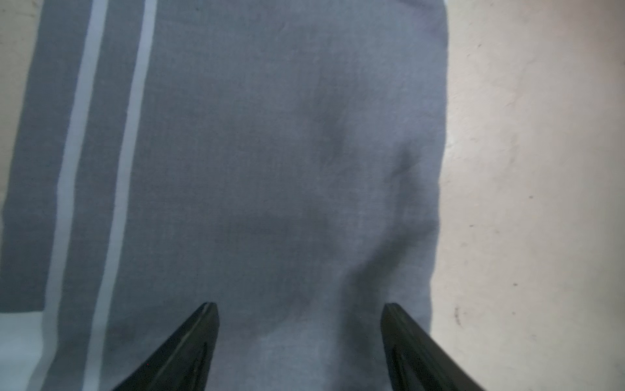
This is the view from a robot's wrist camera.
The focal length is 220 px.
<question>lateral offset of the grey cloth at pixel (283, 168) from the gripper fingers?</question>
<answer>12 millimetres to the left, roughly.</answer>
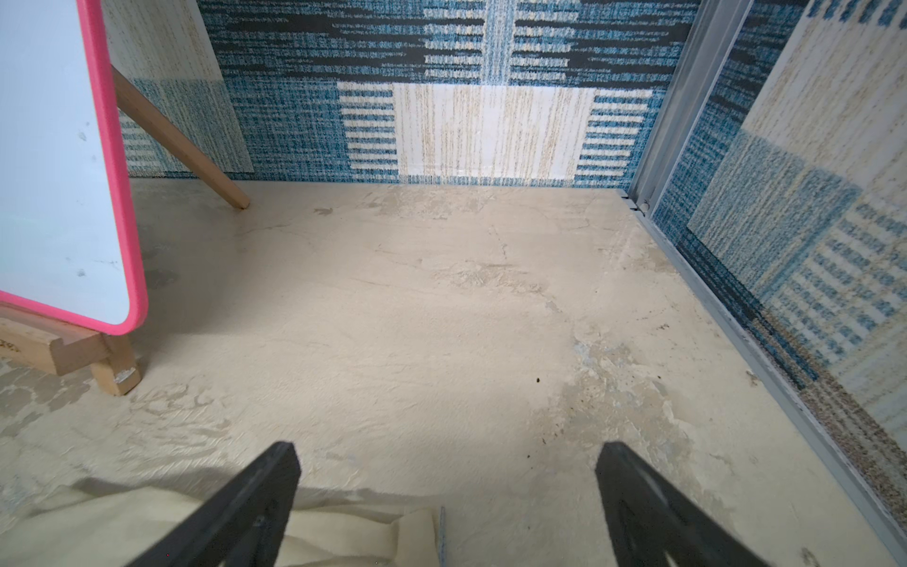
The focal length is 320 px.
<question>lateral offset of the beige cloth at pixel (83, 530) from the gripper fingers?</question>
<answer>183 millimetres to the left, roughly.</answer>
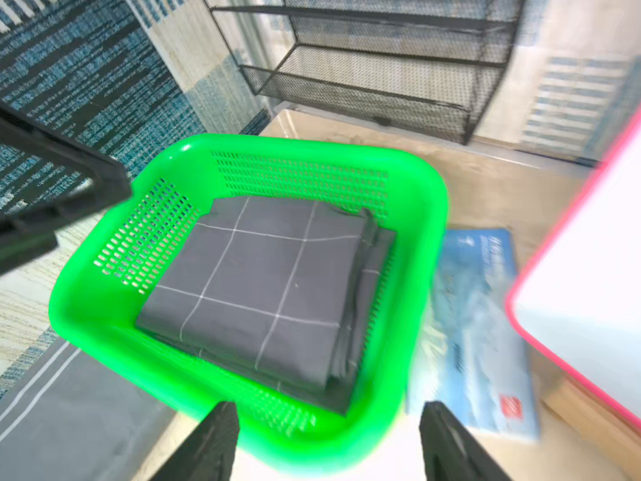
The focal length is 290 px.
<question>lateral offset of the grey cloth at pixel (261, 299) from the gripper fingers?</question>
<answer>80 millimetres to the left, roughly.</answer>
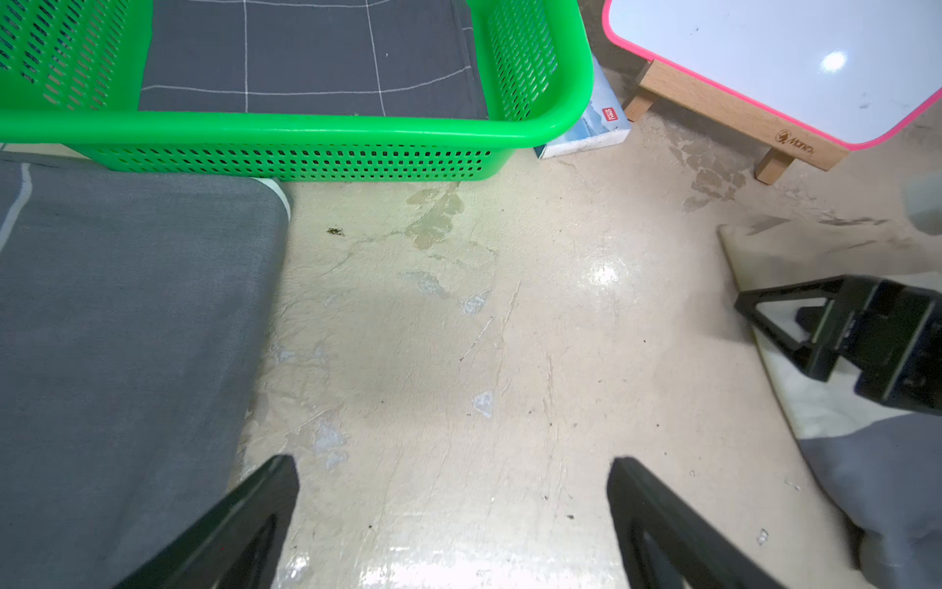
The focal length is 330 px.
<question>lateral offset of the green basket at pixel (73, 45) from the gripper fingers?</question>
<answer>267 millimetres to the left, roughly.</answer>
